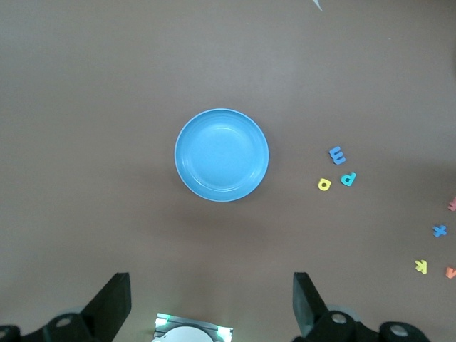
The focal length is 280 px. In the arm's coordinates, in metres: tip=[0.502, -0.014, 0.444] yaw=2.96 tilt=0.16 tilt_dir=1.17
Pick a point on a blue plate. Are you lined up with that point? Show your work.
Blue plate: pixel (221, 152)
Going straight down, the gripper lands at: (232, 153)
Offset right in the image ≈ -0.023 m
Offset up in the image ≈ 0.003 m
Image right, in the arm's axes = (cos(yaw), sin(yaw)) = (cos(2.96), sin(2.96)) = (-0.984, 0.181)
Image up, in the arm's axes = (-sin(yaw), cos(yaw)) = (-0.181, -0.984)
Move = offset right × image right + offset up × image up = -0.023 × (-0.984, 0.181) + 0.003 × (-0.181, -0.984) = (0.022, -0.007) m
Target = tip + move = (0.502, -0.014) + (0.022, -0.007) = (0.524, -0.021) m
Distance to move = √(0.022² + (-0.007)²) = 0.023 m
Lined up (within 0.02 m)? 0.023 ≥ 0.02, so no
